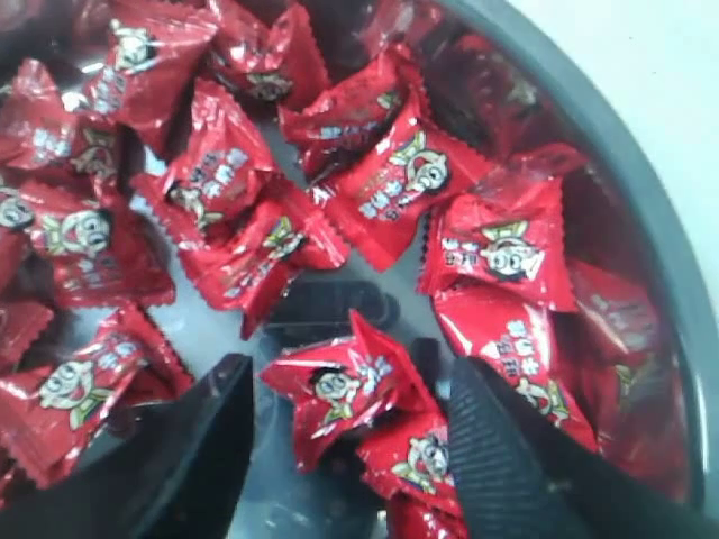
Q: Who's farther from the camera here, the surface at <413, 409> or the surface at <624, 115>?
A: The surface at <624, 115>
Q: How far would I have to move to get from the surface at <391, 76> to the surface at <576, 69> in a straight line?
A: 4 centimeters
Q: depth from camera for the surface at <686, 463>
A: 11 centimeters
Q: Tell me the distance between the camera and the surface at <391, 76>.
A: 14 centimeters
